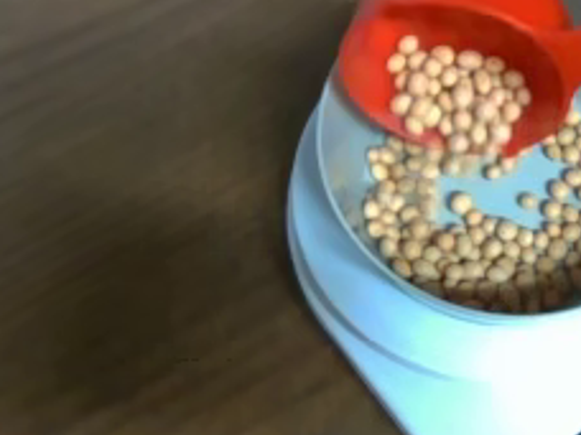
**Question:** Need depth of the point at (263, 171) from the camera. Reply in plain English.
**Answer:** The point at (263, 171) has a depth from the camera of 34.8 cm.

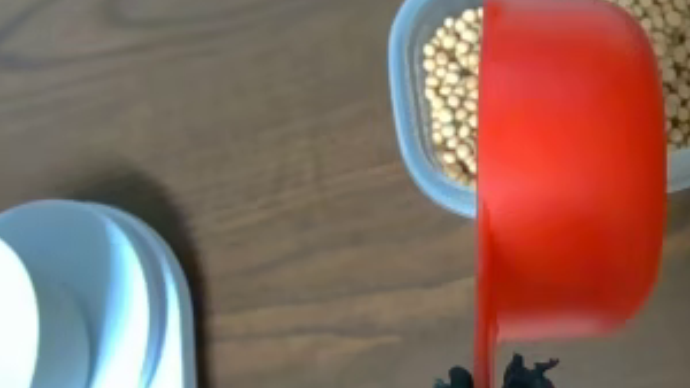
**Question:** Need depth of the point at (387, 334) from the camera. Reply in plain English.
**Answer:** The point at (387, 334) has a depth from the camera of 34.9 cm.

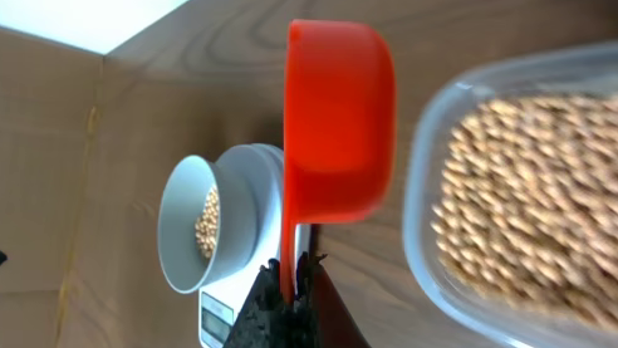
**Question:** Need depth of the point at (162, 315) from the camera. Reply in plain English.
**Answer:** The point at (162, 315) has a depth from the camera of 55.6 cm.

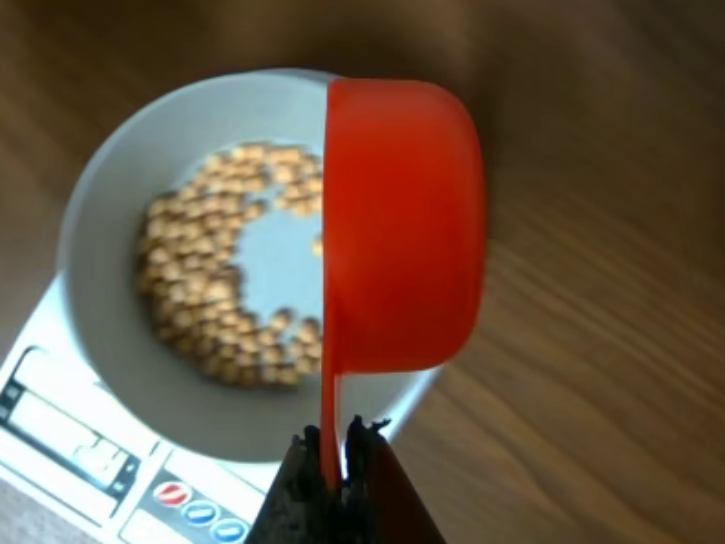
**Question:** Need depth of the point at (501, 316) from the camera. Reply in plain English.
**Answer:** The point at (501, 316) has a depth from the camera of 26.9 cm.

